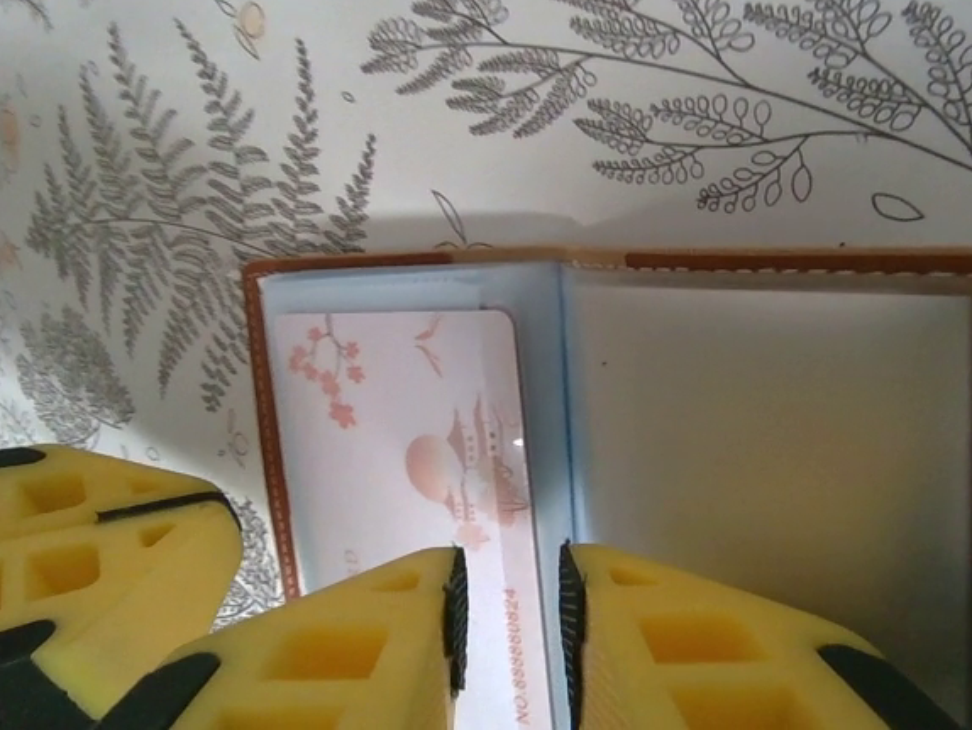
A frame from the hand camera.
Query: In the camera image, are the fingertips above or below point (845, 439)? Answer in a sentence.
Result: In the camera image, the fingertips are below point (845, 439).
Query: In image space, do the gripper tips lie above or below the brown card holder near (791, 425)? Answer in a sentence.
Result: The gripper tips appear below the brown card holder near (791, 425) in the 2D image.
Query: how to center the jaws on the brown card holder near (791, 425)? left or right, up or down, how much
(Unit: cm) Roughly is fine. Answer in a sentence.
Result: Lining the jaws up with the brown card holder near (791, 425) requires a translation of 4 cm to the right and 2 cm up.
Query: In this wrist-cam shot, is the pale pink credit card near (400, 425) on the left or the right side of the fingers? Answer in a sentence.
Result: To center on the pale pink credit card near (400, 425), the arm must translate left.
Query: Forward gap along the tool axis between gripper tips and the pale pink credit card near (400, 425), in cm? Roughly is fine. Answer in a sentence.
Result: In the gripper's forward direction, the gap from the tips to the pale pink credit card near (400, 425) measures 4 cm.
